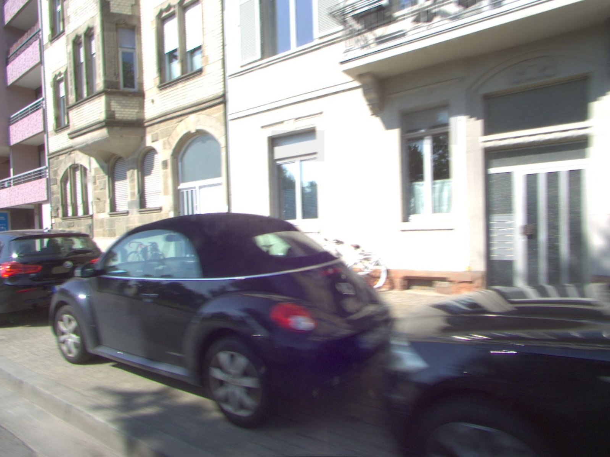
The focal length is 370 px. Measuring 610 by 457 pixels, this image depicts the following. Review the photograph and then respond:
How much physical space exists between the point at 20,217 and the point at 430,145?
979 inches

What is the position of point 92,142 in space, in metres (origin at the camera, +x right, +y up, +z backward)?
(-6.70, 2.62, -12.14)

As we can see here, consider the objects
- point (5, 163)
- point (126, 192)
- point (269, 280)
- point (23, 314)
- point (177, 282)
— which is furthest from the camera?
point (5, 163)

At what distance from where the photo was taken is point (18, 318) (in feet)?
20.7

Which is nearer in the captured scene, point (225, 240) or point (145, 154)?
point (225, 240)

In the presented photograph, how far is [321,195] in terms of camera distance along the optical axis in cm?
795

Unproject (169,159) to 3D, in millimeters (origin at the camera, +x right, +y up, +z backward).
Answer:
(-3939, 1926, -11093)

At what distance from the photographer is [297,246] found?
3223 millimetres

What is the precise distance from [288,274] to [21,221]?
85.3ft

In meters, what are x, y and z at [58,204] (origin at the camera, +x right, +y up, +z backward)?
(-10.06, 0.95, -15.69)

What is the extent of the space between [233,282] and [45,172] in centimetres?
2152

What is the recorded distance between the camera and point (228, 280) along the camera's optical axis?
281 centimetres

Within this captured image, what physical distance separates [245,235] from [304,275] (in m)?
0.65

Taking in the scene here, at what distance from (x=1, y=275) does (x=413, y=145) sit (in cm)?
702

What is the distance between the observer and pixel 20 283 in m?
5.65

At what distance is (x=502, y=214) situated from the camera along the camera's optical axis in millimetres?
6238

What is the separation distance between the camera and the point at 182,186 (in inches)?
433

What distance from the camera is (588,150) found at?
557 cm

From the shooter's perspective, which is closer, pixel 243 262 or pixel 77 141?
pixel 243 262

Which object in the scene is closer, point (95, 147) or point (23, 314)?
point (23, 314)

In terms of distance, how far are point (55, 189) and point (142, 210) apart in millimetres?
6517

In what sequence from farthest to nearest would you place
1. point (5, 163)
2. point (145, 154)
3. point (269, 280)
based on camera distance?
1. point (5, 163)
2. point (145, 154)
3. point (269, 280)

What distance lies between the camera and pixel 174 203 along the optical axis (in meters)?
11.0
